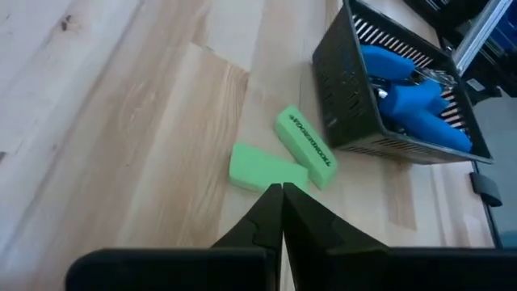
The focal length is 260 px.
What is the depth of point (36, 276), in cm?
9.4
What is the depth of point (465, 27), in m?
0.42
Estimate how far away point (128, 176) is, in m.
0.12
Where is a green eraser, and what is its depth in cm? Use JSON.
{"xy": [300, 138], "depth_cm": 17.5}
